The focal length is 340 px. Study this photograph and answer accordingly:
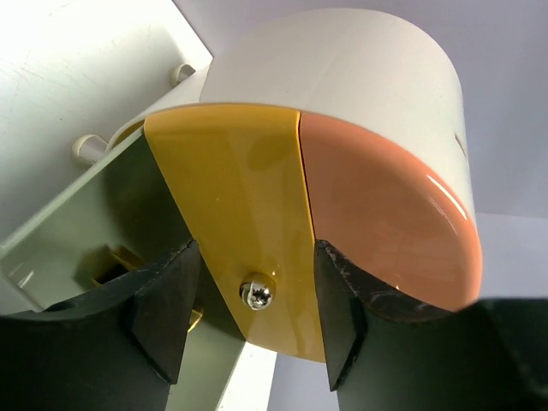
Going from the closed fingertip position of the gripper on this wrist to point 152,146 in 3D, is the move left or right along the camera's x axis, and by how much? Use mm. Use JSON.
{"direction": "left", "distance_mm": 52}

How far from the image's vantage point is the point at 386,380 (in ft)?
0.208

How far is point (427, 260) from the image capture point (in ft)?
0.517

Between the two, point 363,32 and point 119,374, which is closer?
point 119,374

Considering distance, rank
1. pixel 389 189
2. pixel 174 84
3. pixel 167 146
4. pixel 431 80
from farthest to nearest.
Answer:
pixel 174 84
pixel 431 80
pixel 167 146
pixel 389 189

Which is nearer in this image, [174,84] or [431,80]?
[431,80]

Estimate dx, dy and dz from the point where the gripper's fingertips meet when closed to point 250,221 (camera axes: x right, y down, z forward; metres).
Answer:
(-0.004, -0.010, 0.030)

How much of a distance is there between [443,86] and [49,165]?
25.1 cm

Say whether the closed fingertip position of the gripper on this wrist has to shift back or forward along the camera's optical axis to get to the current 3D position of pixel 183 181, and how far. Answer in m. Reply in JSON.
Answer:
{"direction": "forward", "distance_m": 0.025}

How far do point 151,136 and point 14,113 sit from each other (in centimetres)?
10.1

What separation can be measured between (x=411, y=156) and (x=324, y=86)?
5.2cm

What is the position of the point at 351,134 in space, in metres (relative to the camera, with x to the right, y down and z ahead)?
(0.033, -0.030, 0.134)

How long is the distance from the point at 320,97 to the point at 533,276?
0.646 meters

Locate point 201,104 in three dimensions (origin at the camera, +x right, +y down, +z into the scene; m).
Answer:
(-0.031, -0.049, 0.157)

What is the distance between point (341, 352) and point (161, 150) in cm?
12.4

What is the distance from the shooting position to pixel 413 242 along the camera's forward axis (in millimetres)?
154

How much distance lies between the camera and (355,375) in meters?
0.079

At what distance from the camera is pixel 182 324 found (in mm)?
121

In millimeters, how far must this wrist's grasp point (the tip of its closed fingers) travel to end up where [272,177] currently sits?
33

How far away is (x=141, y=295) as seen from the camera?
0.276 feet

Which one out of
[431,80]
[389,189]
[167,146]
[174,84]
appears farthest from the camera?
[174,84]

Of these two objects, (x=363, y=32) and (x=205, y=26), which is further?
(x=205, y=26)

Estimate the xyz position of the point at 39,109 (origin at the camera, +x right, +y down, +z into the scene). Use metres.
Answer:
(-0.143, -0.063, 0.209)

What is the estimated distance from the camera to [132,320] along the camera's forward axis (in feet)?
0.255

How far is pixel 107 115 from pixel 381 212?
0.705 feet

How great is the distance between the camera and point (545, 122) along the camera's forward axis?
0.354m

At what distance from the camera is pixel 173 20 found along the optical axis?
311mm
